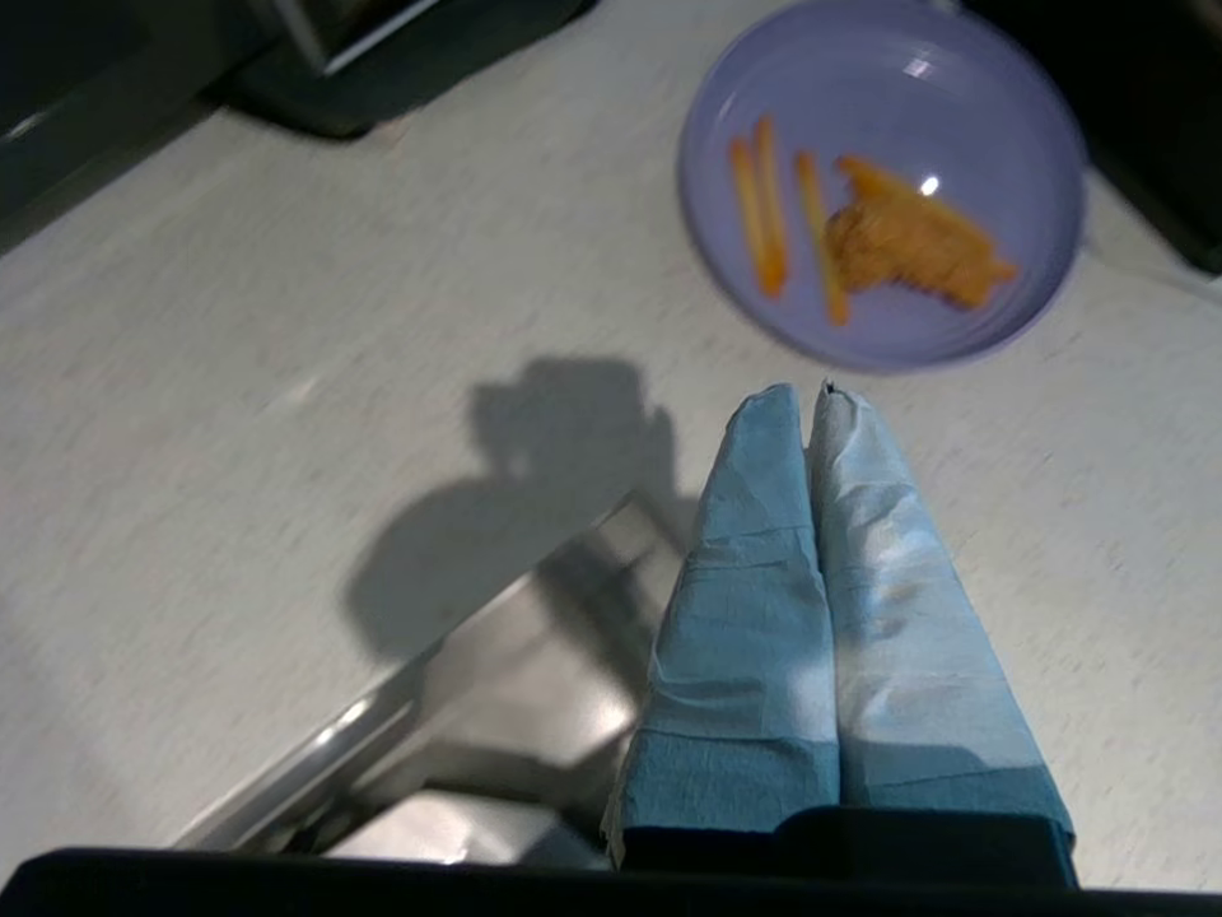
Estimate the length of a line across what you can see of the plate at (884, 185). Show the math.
Actual span ≈ 19.5 cm
Edges: (680, 185), (1082, 185)
Span in the image = 1082 - 680 = 402 px
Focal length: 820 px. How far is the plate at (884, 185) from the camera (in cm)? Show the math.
Depth = focal length × actual span / span in the image = 820 × 19.5 / 402 = 39.8 cm
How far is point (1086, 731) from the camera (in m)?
0.379
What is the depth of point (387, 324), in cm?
36.6
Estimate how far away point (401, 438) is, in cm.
35.7
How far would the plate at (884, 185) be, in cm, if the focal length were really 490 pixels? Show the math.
Depth = focal length × actual span / span in the image = 490 × 19.5 / 402 = 23.8 cm
